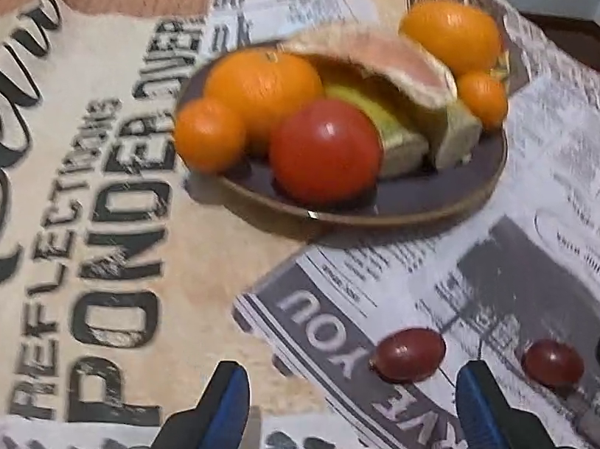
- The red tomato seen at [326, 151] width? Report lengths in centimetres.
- 4.7 centimetres
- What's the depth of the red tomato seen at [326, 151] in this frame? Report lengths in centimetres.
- 18.0 centimetres
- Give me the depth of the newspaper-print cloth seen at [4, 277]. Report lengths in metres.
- 0.168 metres
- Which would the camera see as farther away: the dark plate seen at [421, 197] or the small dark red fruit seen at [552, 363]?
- the dark plate
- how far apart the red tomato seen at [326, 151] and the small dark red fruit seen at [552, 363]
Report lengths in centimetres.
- 13.1 centimetres
